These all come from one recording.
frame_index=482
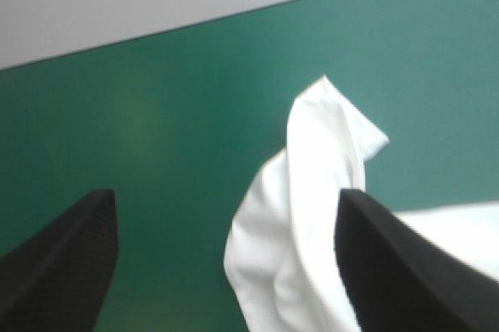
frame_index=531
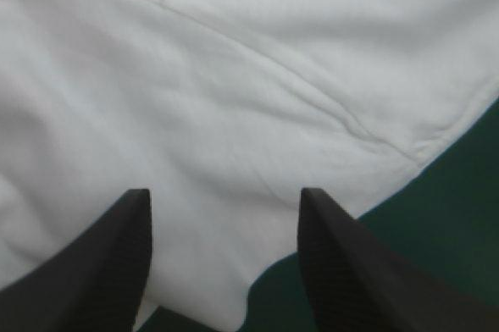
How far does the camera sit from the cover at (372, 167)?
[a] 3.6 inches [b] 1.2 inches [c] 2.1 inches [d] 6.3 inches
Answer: d
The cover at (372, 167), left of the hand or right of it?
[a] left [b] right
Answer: b
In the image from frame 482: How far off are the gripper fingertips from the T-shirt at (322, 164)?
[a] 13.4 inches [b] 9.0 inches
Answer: b
